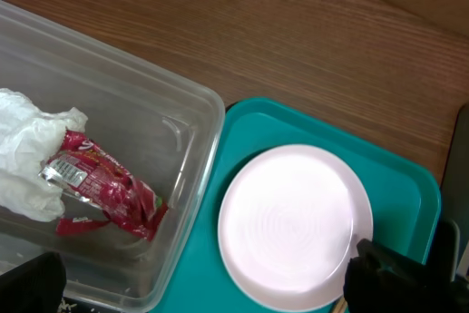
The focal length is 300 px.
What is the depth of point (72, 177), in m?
0.249
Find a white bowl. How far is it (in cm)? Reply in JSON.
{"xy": [297, 212], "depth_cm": 34.8}
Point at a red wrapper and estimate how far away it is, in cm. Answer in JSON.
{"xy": [81, 168], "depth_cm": 25.0}
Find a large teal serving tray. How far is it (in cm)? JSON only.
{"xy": [203, 300], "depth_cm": 32.9}
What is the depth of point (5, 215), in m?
0.294
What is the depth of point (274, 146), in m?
0.349
